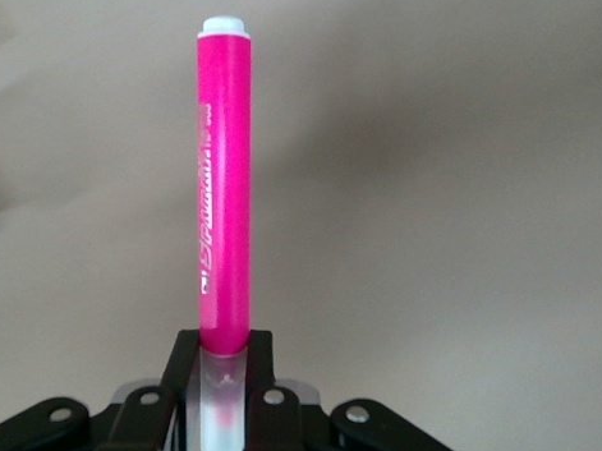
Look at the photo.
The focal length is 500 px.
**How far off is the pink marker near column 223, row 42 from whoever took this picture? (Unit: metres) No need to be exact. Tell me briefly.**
The pink marker near column 223, row 42 sits 0.13 m from the camera.

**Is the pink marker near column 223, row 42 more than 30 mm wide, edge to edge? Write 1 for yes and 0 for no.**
0

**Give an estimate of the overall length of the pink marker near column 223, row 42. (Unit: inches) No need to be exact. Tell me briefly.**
The estimate for the length of the pink marker near column 223, row 42 is 4 in.

